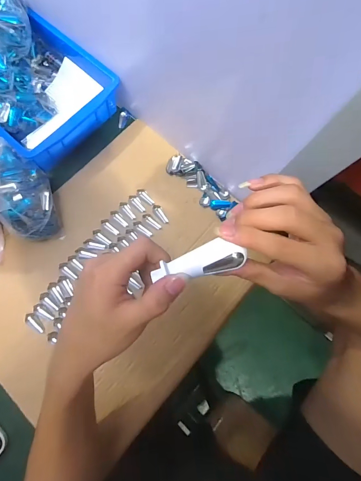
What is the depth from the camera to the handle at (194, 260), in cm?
23.7
